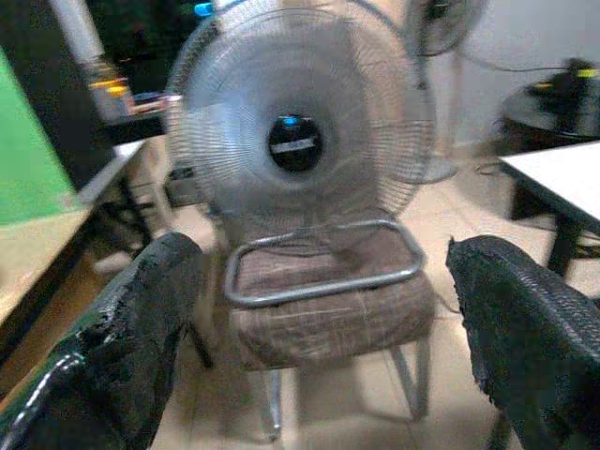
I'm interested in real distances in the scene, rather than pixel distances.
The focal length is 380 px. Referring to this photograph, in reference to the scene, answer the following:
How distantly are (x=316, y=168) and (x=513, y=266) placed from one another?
0.568 metres

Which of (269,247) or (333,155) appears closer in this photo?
(333,155)

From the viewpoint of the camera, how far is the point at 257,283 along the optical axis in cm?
79.9

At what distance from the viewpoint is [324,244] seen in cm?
78.9

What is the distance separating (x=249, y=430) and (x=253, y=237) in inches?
18.01

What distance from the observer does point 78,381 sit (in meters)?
0.058

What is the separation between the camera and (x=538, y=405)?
0.068m

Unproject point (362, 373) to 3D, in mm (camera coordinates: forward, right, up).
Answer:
(981, 161, -396)

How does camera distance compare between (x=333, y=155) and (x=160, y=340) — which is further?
(x=333, y=155)

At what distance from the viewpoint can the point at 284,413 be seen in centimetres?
92.3

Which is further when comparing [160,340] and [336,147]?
[336,147]

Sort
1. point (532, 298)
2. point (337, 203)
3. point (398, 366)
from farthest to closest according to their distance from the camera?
point (398, 366) → point (337, 203) → point (532, 298)

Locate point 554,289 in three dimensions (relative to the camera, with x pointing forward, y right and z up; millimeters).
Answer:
(70, 47, -13)

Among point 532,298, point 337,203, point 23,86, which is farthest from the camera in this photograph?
point 337,203

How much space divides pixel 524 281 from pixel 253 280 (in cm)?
75.9

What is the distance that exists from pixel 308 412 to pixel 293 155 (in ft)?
2.098

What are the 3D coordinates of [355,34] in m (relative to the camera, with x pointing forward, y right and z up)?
(0.564, 0.083, 0.275)

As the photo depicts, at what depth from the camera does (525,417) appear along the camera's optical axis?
72 millimetres

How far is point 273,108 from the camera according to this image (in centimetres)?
60.6

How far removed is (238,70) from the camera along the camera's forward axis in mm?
600

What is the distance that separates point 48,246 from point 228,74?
0.359 meters

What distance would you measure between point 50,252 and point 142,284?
508 millimetres

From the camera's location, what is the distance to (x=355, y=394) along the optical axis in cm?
93.3
